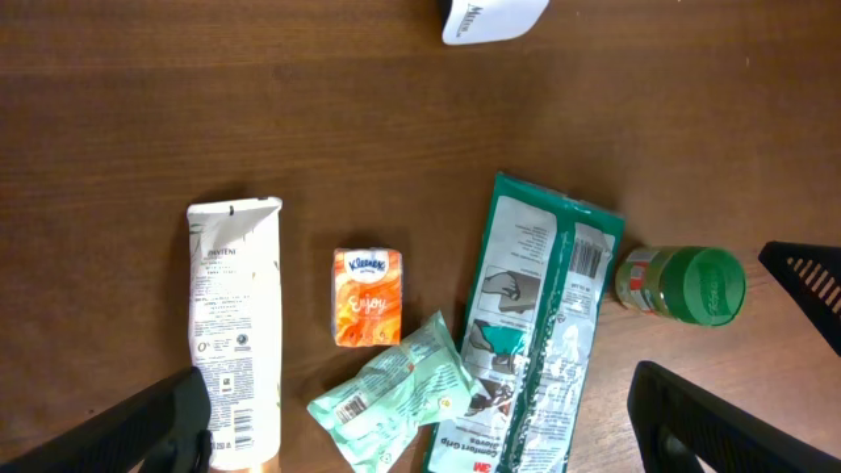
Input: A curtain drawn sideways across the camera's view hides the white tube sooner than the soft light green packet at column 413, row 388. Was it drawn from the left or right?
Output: Left.
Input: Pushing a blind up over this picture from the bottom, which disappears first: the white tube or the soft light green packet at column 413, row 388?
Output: The soft light green packet.
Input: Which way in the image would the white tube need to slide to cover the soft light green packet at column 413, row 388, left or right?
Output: Right.
